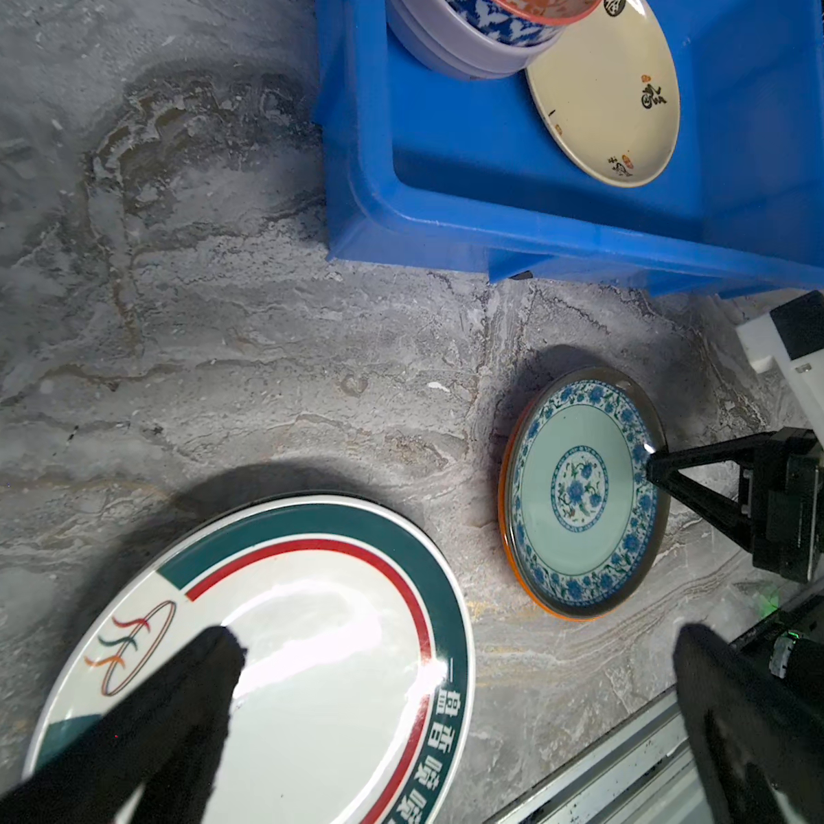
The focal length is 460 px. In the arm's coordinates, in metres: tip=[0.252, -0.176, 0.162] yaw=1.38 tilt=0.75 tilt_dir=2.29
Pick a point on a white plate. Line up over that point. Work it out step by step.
White plate: pixel (310, 643)
Where the gripper would land: (304, 535)
Offset right in the picture ≈ 0.007 m
Offset up in the picture ≈ -0.048 m
Picture right, in the arm's axes = (cos(yaw), sin(yaw)) = (cos(1.38), sin(1.38)) = (0.190, 0.982)
Picture up, in the arm's axes = (-sin(yaw), cos(yaw)) = (-0.982, 0.190)
Move = offset right · picture right + offset up · picture up = 0.007 · (0.190, 0.982) + (-0.048) · (-0.982, 0.190) = (0.048, -0.002) m
Goal = tip + move = (0.252, -0.176) + (0.048, -0.002) = (0.300, -0.178) m
Length of the move = √(0.048² + (-0.002)²) = 0.048 m
Lined up before moving (within 0.02 m)? 0.048 ≥ 0.02, so no
